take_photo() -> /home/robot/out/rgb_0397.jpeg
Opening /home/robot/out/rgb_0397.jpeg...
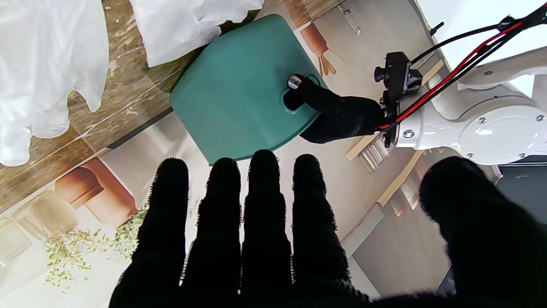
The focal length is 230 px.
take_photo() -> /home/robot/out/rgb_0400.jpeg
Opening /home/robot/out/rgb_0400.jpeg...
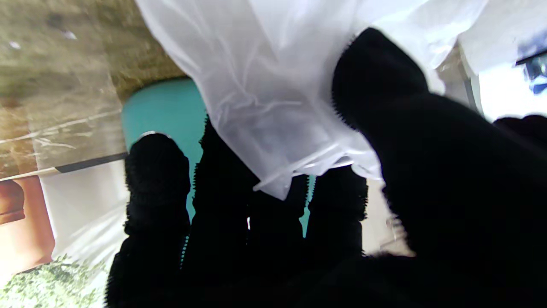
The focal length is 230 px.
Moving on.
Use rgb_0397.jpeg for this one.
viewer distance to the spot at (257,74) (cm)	29
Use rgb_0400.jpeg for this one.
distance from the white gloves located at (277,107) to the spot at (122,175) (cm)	47
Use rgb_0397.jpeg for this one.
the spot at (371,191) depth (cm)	81
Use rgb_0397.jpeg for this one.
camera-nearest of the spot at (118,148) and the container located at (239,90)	container located at (239,90)
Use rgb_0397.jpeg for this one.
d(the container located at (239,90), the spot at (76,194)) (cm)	47
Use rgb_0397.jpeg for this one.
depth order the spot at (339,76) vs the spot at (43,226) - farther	spot at (339,76)
